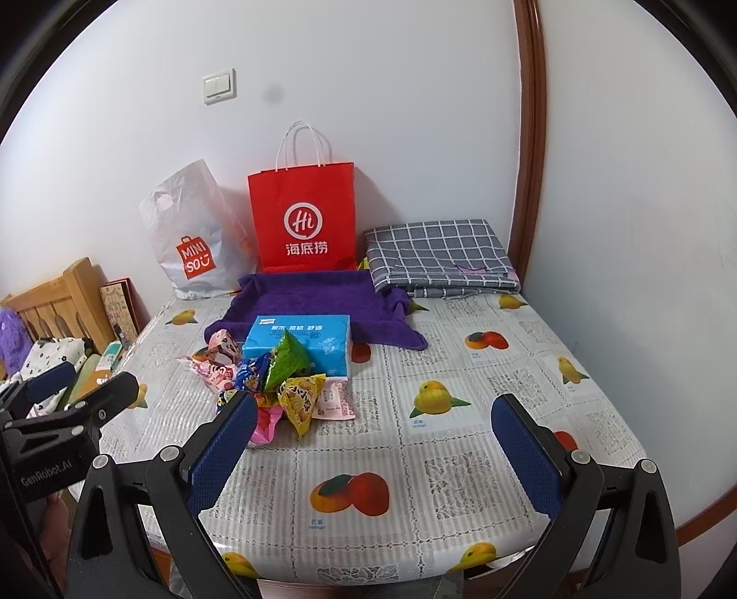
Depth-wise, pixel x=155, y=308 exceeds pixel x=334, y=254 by 0.150 m.
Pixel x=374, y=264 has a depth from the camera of 0.619 m.
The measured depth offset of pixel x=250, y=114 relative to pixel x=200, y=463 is 0.453 m.
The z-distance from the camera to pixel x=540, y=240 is 0.677 m.
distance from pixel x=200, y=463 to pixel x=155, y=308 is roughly 1.021 m
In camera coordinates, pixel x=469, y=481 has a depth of 0.264 m.
